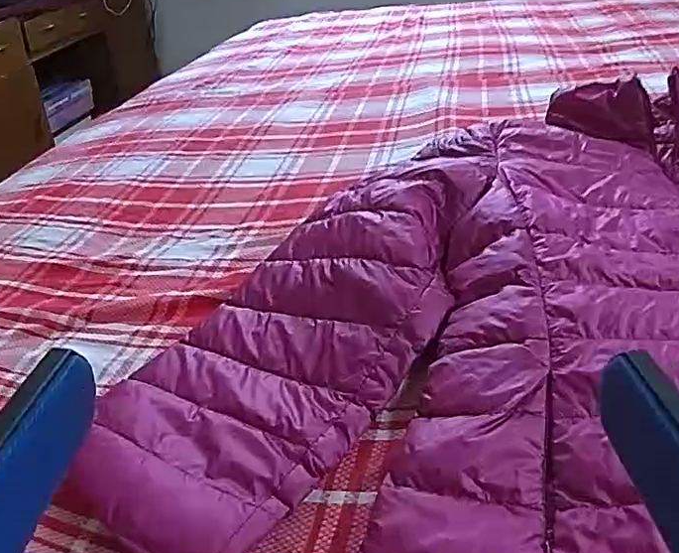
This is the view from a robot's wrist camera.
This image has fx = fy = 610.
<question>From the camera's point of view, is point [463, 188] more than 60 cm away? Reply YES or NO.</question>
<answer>NO</answer>
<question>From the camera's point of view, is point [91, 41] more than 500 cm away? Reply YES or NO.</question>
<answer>NO</answer>
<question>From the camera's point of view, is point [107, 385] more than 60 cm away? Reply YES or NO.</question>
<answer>NO</answer>
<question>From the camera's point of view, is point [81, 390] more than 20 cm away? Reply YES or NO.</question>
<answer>NO</answer>
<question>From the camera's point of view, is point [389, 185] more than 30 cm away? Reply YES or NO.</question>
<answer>YES</answer>
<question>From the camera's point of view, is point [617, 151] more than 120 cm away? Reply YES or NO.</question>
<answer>NO</answer>
